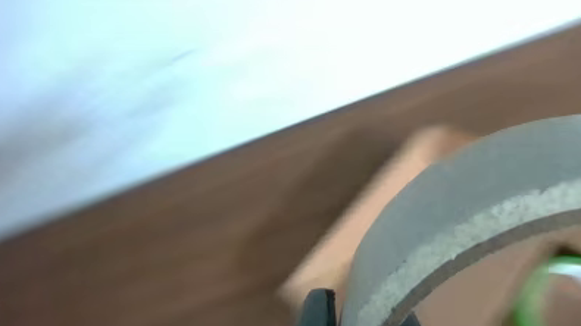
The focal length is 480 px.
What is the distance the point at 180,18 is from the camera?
0.360 metres

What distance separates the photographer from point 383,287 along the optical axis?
0.069 m

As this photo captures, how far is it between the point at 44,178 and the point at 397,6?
15.06 inches

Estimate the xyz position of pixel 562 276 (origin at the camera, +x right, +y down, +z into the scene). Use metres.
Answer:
(0.254, 0.107, 0.417)

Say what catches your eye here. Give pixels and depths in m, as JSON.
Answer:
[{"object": "pale tape roll", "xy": [580, 172], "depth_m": 0.059}]

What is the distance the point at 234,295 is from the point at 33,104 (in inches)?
9.61

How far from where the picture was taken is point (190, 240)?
20.50 inches

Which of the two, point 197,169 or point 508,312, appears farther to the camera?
point 197,169

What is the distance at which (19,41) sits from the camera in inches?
13.63

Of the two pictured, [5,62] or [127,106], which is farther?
[127,106]

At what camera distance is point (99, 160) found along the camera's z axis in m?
0.510

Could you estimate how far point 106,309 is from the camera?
514 mm

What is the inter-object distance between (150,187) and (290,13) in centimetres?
27.3

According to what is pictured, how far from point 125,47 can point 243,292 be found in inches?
9.98

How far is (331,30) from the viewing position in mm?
413

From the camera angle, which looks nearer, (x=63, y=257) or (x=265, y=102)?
(x=265, y=102)

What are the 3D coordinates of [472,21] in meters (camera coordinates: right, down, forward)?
(0.183, -0.143, 0.453)

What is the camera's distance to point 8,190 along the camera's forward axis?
0.515 m
